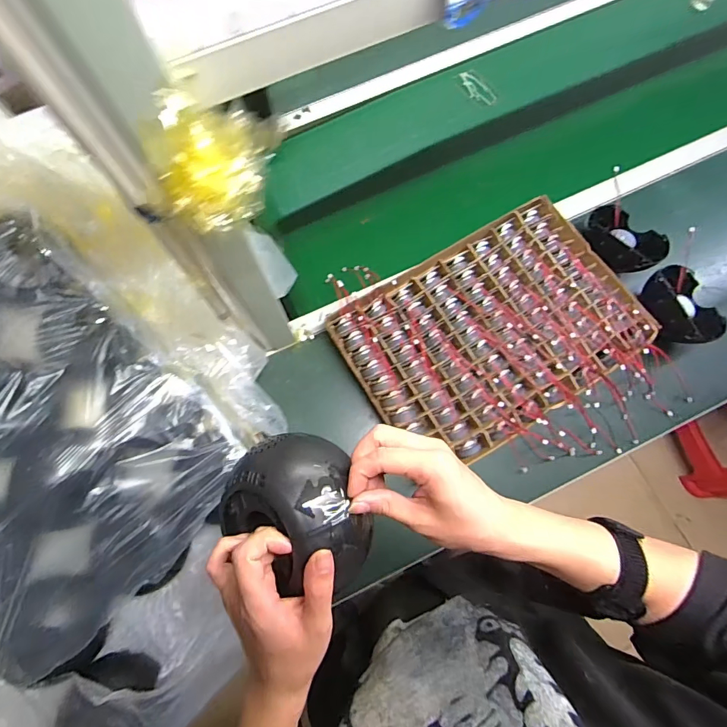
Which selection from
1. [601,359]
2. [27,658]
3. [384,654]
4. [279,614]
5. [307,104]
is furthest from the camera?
[307,104]

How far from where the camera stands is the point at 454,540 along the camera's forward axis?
0.986ft

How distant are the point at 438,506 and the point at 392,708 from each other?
177mm

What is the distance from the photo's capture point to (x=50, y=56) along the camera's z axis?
18.6 cm

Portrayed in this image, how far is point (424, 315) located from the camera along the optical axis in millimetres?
674

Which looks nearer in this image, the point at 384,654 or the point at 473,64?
the point at 384,654

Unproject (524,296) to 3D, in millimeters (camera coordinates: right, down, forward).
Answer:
(267, -115, 688)

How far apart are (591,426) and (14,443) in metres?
0.798

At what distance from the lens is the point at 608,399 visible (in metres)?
0.668

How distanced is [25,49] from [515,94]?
3.080ft

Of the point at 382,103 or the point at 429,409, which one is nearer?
the point at 429,409

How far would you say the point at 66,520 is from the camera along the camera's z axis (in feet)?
1.565

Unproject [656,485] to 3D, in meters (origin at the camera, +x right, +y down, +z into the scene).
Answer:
(0.928, 0.383, 1.381)

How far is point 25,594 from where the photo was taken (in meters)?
0.467

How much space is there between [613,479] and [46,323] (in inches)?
66.79

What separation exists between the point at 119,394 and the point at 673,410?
2.768 ft

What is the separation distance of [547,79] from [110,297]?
95.5 cm

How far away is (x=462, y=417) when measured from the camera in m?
0.638

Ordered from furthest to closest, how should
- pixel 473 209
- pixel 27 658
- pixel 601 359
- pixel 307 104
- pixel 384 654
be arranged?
pixel 473 209 → pixel 307 104 → pixel 601 359 → pixel 27 658 → pixel 384 654

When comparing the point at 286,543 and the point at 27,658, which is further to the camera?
the point at 27,658

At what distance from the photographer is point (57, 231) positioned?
1.717ft

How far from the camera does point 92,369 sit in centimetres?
50.6

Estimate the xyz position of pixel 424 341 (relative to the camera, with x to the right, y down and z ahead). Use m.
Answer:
(0.097, -0.038, 0.664)
